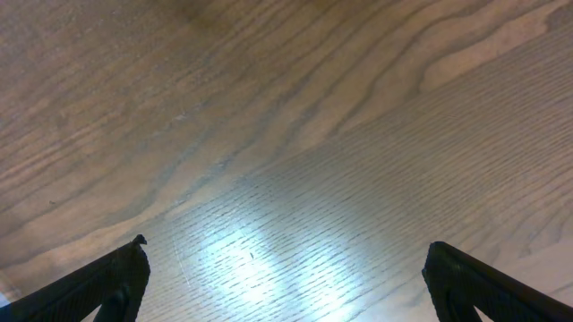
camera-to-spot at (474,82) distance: 220 mm
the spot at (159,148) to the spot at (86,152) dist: 55 mm
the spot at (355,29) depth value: 206 mm
